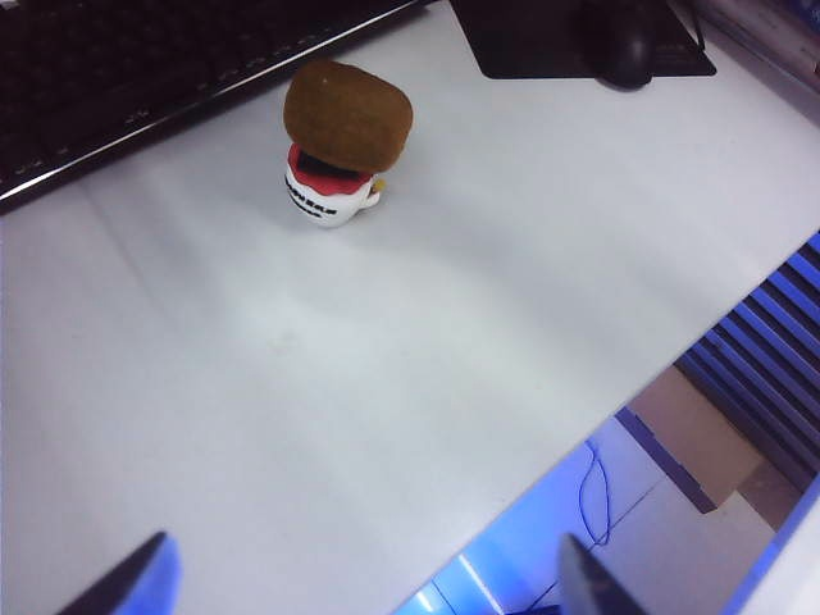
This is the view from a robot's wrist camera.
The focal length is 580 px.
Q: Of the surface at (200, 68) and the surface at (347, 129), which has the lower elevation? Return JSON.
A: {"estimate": "surface at (200, 68)"}
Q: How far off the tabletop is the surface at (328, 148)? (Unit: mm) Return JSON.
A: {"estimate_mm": 78}
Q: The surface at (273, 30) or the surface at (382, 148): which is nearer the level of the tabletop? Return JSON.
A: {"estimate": "surface at (273, 30)"}
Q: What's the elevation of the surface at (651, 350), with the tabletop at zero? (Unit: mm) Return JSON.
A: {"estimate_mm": 0}
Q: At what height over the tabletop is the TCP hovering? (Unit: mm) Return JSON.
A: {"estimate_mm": 204}
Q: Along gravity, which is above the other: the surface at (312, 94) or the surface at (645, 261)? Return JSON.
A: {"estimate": "surface at (312, 94)"}
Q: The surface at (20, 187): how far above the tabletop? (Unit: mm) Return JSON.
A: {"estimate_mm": 16}
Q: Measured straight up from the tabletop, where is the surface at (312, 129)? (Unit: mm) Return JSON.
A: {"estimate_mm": 85}
